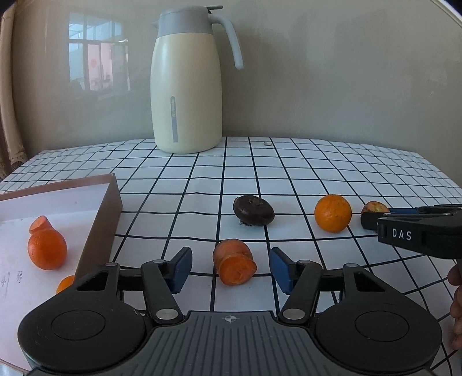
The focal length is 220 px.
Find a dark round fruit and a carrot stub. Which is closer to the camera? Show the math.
Dark round fruit: pixel (251, 209), depth: about 20.3 cm
Carrot stub: pixel (233, 259), depth: about 14.6 cm
Depths: 14.6 < 20.3
Answer: carrot stub
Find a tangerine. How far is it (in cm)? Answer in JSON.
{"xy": [332, 210], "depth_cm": 19.1}
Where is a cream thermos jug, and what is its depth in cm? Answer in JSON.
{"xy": [185, 68], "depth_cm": 29.3}
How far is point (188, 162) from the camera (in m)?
0.345
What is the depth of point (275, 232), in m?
0.207
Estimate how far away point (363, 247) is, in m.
0.185
